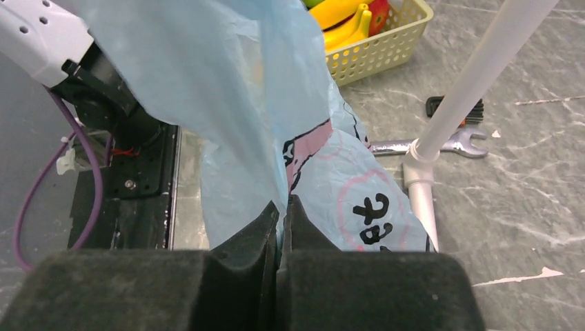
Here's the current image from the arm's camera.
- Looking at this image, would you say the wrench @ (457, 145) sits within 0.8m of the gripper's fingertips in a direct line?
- Yes
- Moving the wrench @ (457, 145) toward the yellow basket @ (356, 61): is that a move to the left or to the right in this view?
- Left
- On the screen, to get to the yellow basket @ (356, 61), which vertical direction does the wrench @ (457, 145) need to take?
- Up
